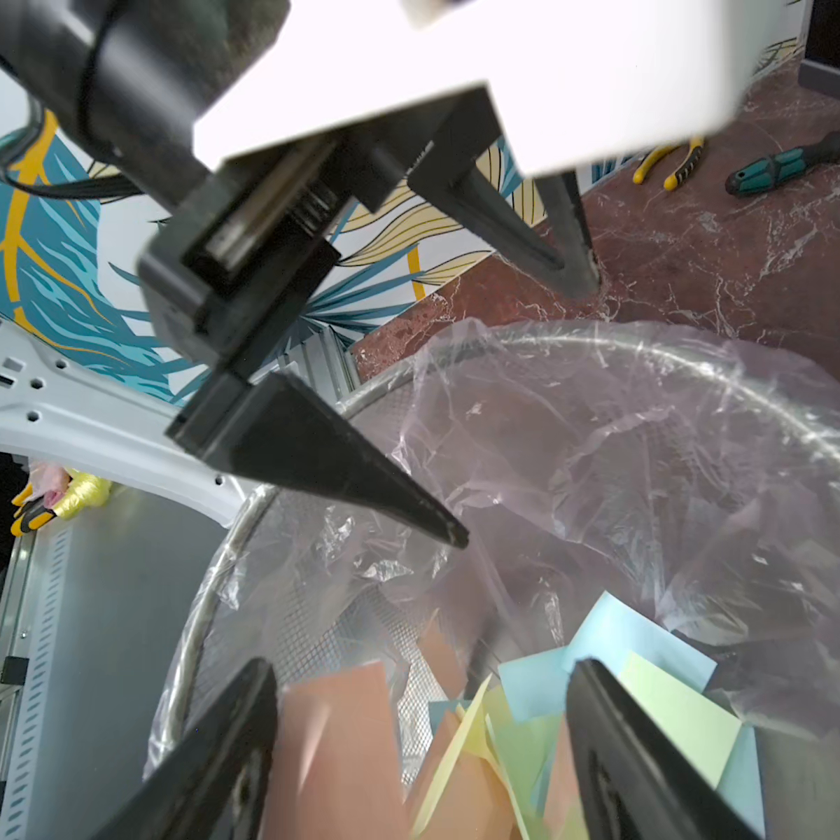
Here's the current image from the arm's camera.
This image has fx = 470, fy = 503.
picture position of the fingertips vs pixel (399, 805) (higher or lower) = Higher.
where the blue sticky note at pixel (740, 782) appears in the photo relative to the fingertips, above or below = Below.
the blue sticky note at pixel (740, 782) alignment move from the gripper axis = Right by 15 cm / down by 15 cm.
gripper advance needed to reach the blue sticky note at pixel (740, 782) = 6 cm.
